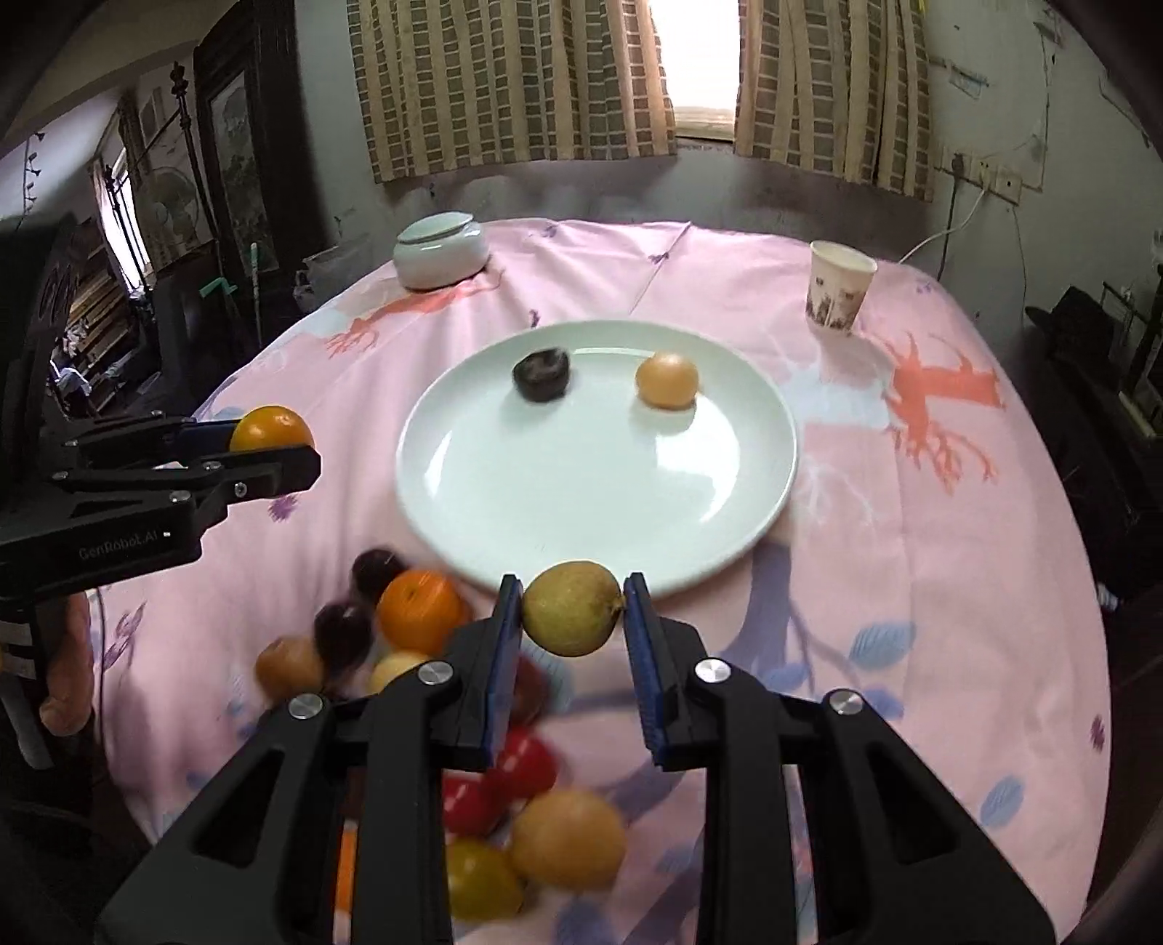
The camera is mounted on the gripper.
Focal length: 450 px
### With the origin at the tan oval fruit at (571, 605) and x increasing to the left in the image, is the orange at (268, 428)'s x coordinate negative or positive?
positive

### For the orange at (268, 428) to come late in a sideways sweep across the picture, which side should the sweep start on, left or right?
right

